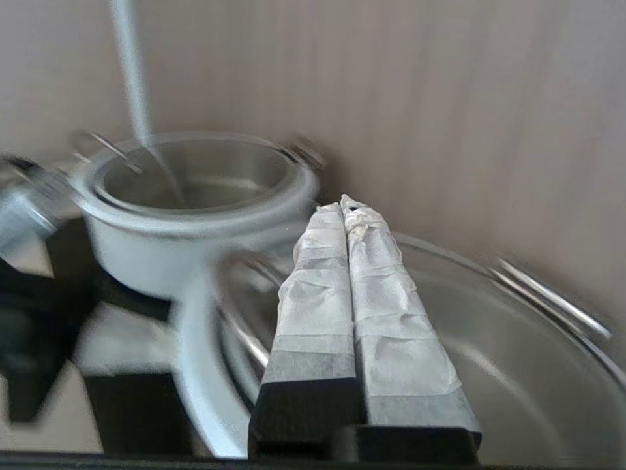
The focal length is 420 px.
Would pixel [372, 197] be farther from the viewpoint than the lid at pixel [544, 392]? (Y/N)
Y.

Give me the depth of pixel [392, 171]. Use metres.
0.612 m.

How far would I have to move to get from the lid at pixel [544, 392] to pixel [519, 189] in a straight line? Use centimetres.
20.7 cm.

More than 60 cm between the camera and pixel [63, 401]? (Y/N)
N.

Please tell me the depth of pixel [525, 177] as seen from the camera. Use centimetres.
44.5 cm.

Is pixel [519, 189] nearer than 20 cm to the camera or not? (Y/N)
N.

